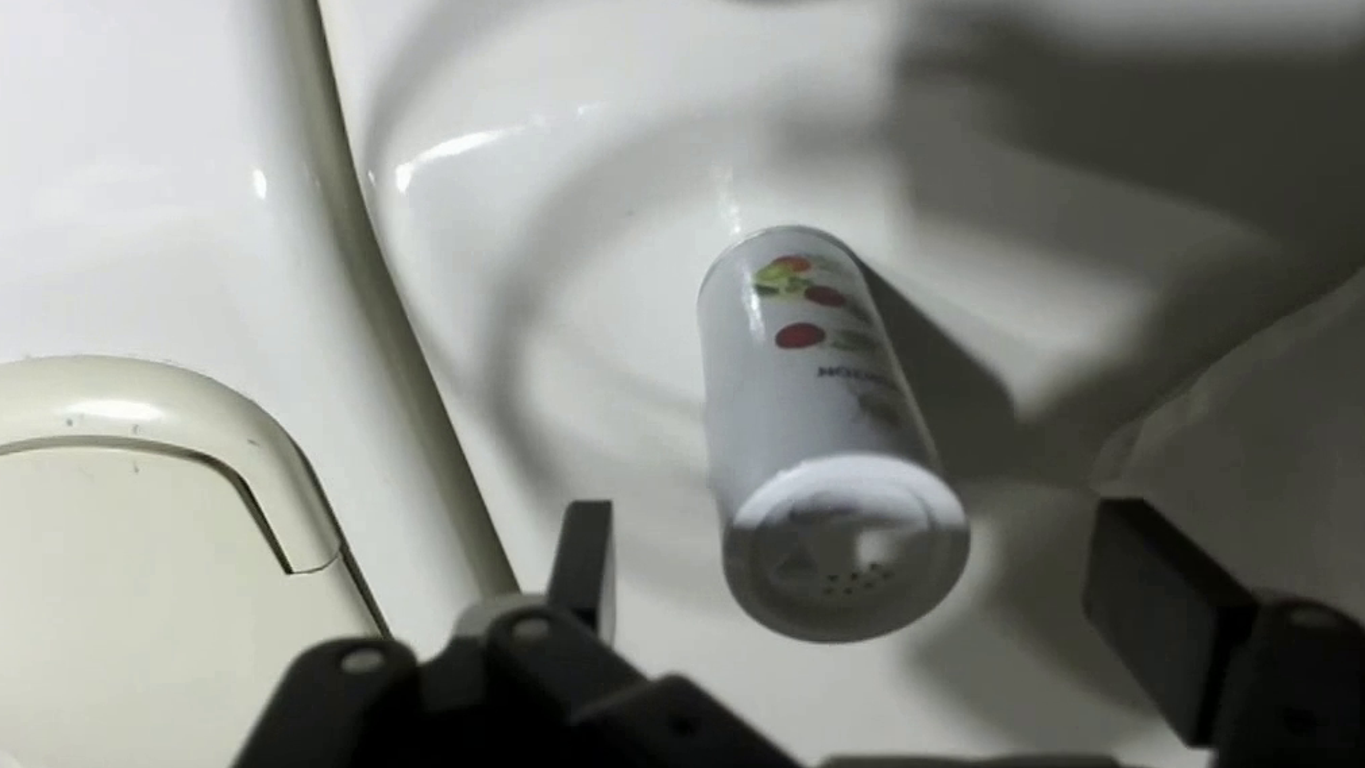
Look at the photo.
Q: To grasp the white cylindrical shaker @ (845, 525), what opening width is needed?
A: Edge to edge, the white cylindrical shaker @ (845, 525) spans 3.7 cm.
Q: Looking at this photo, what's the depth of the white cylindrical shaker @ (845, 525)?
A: In this image, the depth of the white cylindrical shaker @ (845, 525) is roughly 15.4 cm.
